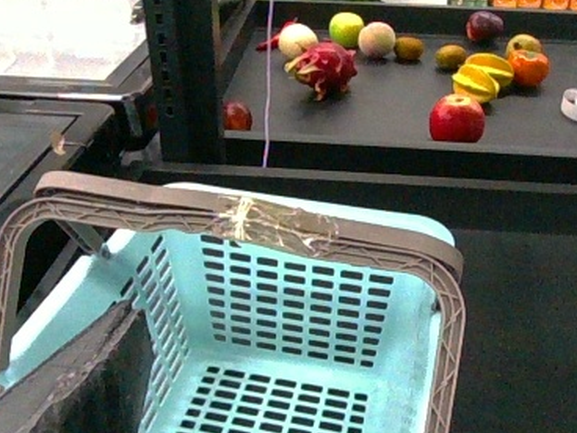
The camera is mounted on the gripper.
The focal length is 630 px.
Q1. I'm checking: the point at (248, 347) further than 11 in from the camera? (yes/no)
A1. Yes

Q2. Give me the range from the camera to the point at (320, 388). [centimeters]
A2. 63.7 cm, roughly.

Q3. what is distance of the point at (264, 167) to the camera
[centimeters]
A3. Its depth is about 93.3 cm.

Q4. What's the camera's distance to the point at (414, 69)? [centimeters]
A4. About 135.6 cm.

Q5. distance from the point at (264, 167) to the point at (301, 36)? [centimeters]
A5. ~48.5 cm

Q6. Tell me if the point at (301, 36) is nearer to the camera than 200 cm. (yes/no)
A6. Yes

